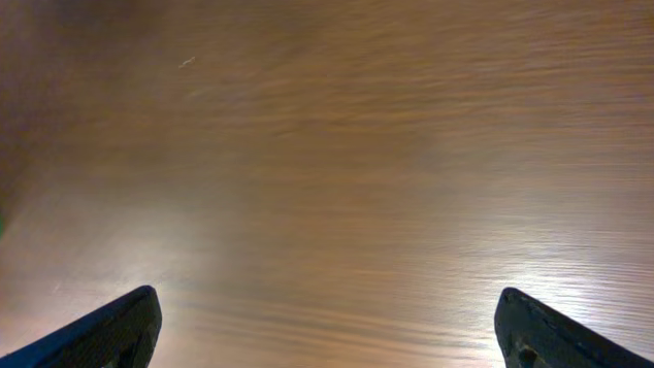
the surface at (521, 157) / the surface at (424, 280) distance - 10.3 centimetres
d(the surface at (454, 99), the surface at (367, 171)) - 6.9 centimetres
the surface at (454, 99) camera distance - 20.0 centimetres
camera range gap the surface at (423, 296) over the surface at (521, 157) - 3.8 centimetres
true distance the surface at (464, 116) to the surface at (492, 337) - 15.8 centimetres
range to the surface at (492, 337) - 23.8 centimetres
